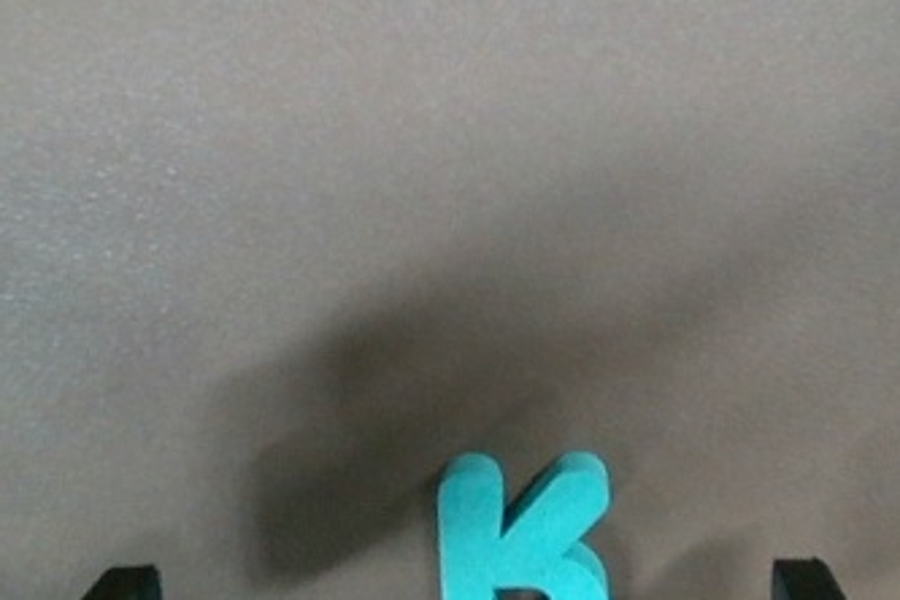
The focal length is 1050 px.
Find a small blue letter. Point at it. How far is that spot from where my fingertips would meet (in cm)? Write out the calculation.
Where the fingertips would meet: pixel (469, 577), depth: about 16.4 cm
Small blue letter: pixel (517, 555), depth: about 15.9 cm
Ahead = object depth - fingertip depth = 15.9 - 16.4 = -0.5 cm
Right of the fingertips: about 0.8 cm
Down from the fingertips: about -0.5 cm
Straight-line distance = sqrt(ahead^2 + right^2 + down^2) = sqrt((-0.5)^2 + 0.8^2 + (-0.5)^2) = 1.1 cm
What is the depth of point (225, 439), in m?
0.16
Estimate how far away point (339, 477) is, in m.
0.17
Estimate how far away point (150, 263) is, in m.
0.16
